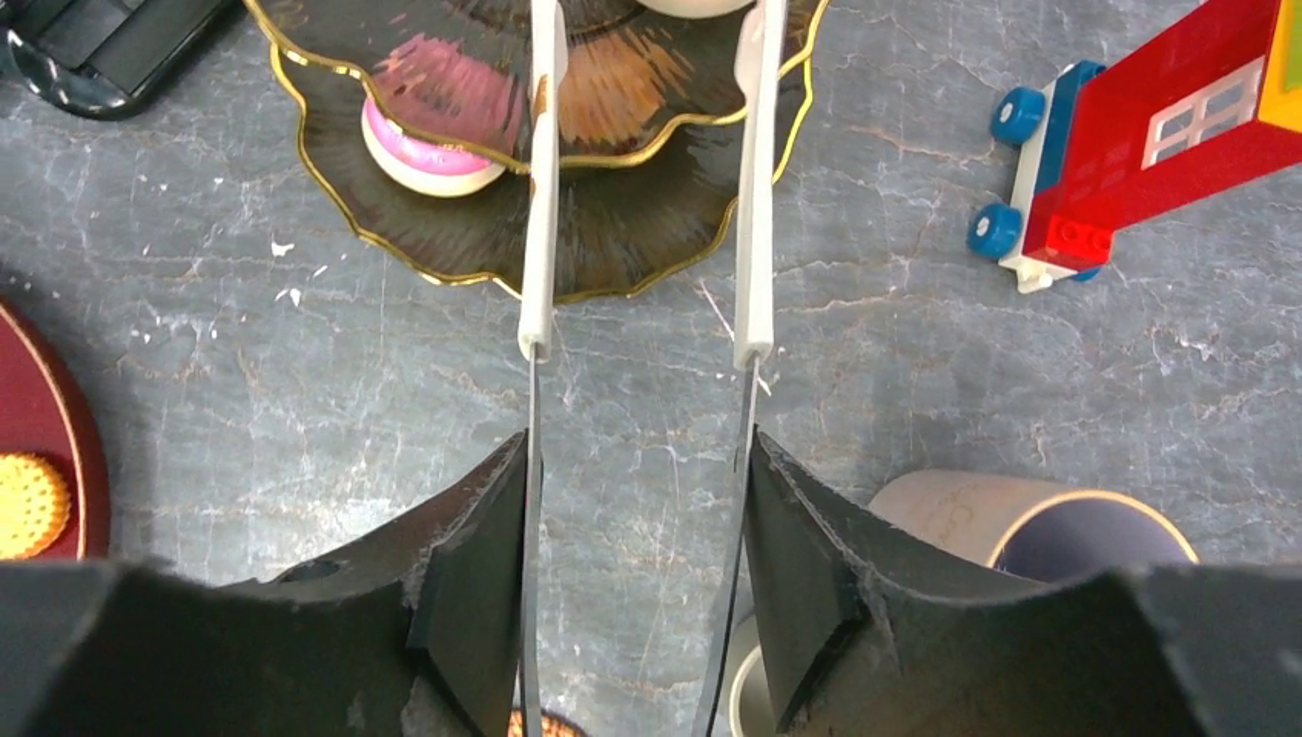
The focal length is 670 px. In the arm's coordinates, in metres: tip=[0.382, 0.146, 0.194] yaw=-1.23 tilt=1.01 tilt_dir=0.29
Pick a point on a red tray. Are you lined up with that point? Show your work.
Red tray: pixel (46, 423)
Spot straight below the gripper: (614, 447)
Error right in the picture ≈ -0.266 m
Error up in the picture ≈ 0.012 m
Picture right, in the arm's axes = (cos(yaw), sin(yaw)) = (cos(-1.23), sin(-1.23)) = (0.334, -0.942)
Picture up, in the arm's axes = (-sin(yaw), cos(yaw)) = (0.942, 0.334)
Move = error right × picture right + error up × picture up = -0.266 × (0.334, -0.942) + 0.012 × (0.942, 0.334) = (-0.078, 0.255) m
New position = tip + move = (0.382, 0.146) + (-0.078, 0.255) = (0.304, 0.401) m
Distance to move = √((-0.078)² + 0.255²) = 0.267 m
Lined up (within 0.02 m)? 0.267 ≥ 0.02, so no
